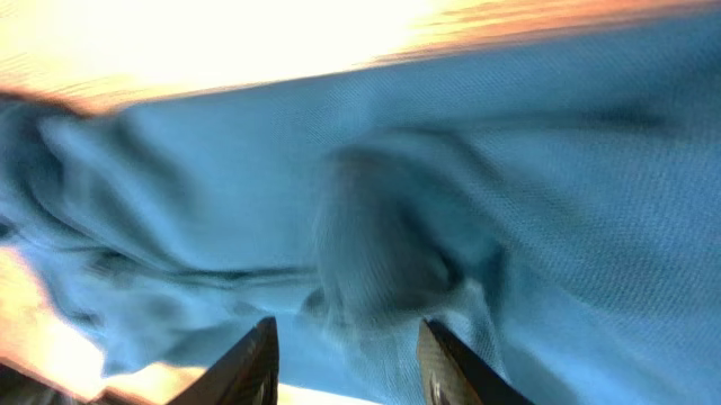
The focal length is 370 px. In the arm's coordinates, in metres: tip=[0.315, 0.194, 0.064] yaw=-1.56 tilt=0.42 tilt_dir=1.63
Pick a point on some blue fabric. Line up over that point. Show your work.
Blue fabric: pixel (384, 217)
Spot straight below the gripper: (422, 226)
Error right in the picture ≈ -0.014 m
Error up in the picture ≈ 0.003 m
Picture right, in the arm's axes = (cos(yaw), sin(yaw)) = (cos(-1.56), sin(-1.56)) = (0.011, -1.000)
Picture up, in the arm's axes = (-sin(yaw), cos(yaw)) = (1.000, 0.011)
Move = error right * picture right + error up * picture up = -0.014 * (0.011, -1.000) + 0.003 * (1.000, 0.011) = (0.003, 0.014) m
Goal = tip + move = (0.315, 0.194) + (0.003, 0.014) = (0.318, 0.208) m
Length of the move = sqrt(0.003^2 + 0.014^2) = 0.014 m
Already lined up (within 0.02 m)? 0.014 < 0.02, so yes
